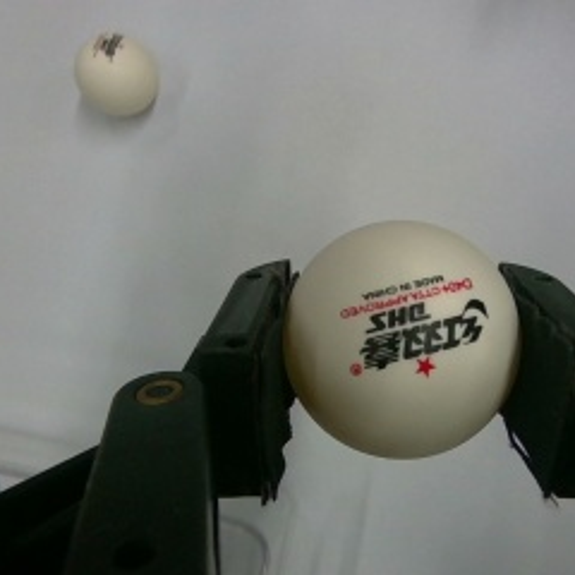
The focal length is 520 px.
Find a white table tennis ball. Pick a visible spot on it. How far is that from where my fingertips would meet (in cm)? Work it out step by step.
Where the fingertips would meet: at (389, 322), depth ~ 11.4 cm
White table tennis ball: at (113, 68), depth ~ 25.1 cm
Ahead = object depth - fingertip depth = 25.1 - 11.4 = 13.7 cm
Right of the fingertips ~ -12.2 cm
Down from the fingertips ~ -11.4 cm
Straight-line distance = sqrt(ahead**2 + right**2 + down**2) = sqrt(13.7**2 + (-12.2)**2 + (-11.4)**2) = 21.6 cm
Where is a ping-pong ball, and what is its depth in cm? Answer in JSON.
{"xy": [398, 336], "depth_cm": 6.5}
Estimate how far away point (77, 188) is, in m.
0.280
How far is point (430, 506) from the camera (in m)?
0.254
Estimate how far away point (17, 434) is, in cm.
26.0
